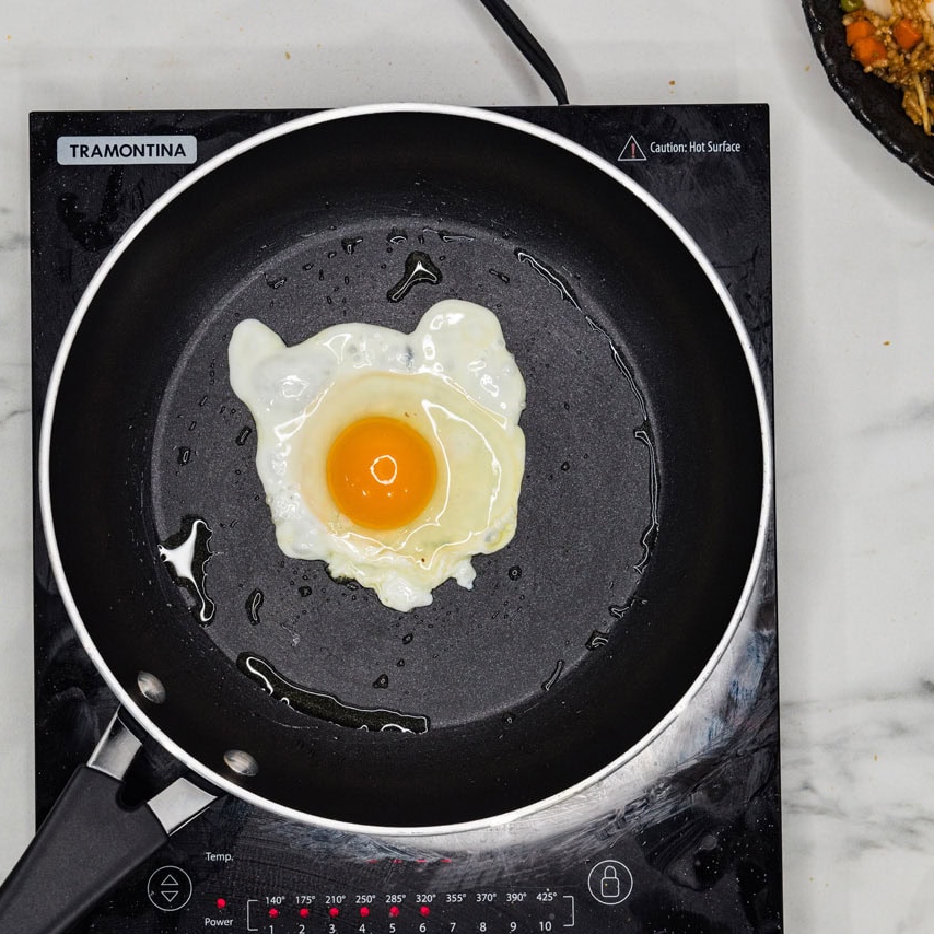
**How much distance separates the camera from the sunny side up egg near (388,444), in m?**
0.592 m

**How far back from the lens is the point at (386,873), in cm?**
58.0 cm

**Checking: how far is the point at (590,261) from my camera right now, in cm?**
60.5 cm

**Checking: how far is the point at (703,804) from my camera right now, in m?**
0.582 m

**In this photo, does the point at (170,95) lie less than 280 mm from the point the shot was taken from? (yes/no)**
no

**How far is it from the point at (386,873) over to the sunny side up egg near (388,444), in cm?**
15.9 cm

